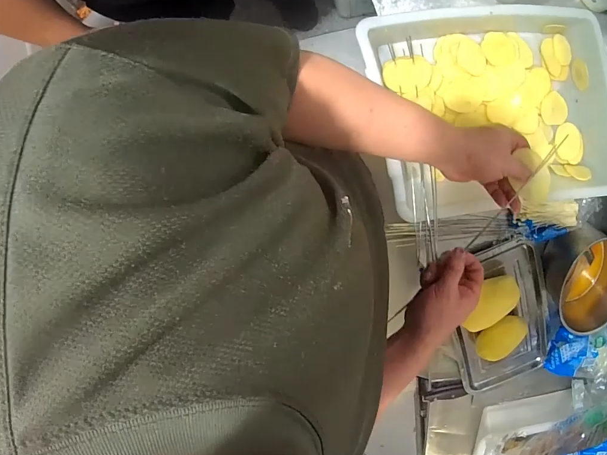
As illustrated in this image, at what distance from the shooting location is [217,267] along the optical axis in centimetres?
12.0

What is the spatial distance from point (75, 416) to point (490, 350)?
72.4 cm

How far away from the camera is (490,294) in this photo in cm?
57.6

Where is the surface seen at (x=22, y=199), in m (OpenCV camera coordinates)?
(-0.074, -0.010, 0.078)

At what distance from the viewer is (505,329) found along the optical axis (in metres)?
0.622

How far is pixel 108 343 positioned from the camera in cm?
9.1

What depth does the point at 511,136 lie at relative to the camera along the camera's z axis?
383mm

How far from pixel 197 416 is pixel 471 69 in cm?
57.7

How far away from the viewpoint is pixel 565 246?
0.560 metres

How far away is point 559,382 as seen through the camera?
2.161 feet

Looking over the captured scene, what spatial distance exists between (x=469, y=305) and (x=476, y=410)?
46.5 cm

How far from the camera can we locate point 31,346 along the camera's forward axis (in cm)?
7.8

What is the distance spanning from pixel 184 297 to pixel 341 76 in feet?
0.903

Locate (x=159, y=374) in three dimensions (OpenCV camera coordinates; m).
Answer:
(-0.043, 0.045, 0.101)

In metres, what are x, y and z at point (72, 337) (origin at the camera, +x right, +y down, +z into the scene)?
(-0.066, 0.031, 0.089)

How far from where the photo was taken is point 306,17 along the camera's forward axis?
3.958 ft

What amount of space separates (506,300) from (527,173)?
27.6 centimetres
